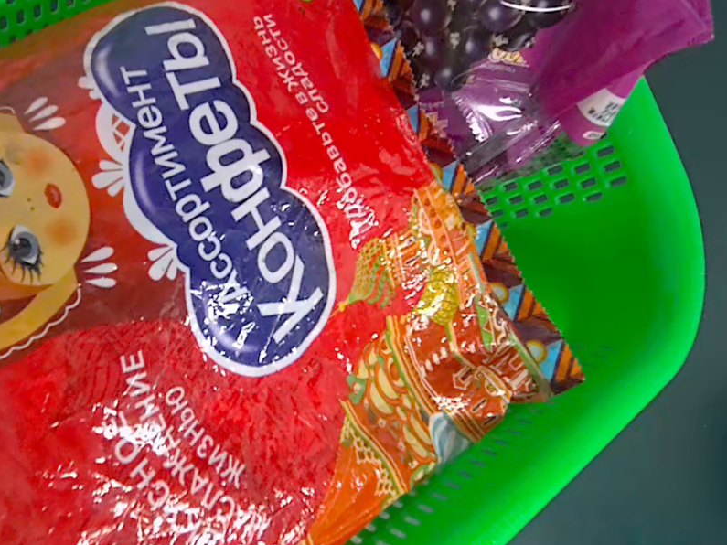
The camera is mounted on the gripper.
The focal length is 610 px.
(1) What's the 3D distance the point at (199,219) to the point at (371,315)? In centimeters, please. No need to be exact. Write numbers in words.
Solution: Eight centimetres
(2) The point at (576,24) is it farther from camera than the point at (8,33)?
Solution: Yep
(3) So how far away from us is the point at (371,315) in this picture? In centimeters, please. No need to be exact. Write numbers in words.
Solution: Twenty-three centimetres
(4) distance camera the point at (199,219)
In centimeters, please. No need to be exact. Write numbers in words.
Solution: Nineteen centimetres
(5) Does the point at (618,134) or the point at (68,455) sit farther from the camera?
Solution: The point at (618,134)
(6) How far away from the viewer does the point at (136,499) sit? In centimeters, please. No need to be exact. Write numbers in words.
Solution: Sixteen centimetres
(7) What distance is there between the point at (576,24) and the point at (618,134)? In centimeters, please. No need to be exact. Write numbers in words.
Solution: Eight centimetres
